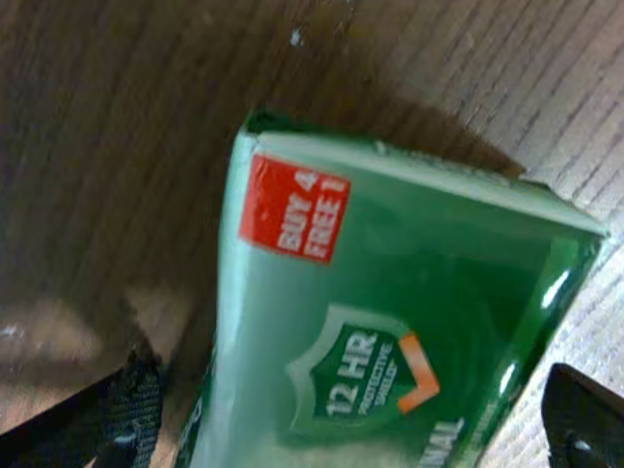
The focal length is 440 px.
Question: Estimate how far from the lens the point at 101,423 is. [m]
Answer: 0.077 m

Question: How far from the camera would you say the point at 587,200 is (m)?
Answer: 0.083 m

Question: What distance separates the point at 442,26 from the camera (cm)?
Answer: 7.1 cm

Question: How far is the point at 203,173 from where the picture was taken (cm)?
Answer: 8.2 cm

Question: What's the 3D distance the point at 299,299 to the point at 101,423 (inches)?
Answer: 1.6 in

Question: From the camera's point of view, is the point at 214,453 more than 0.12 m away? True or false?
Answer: false

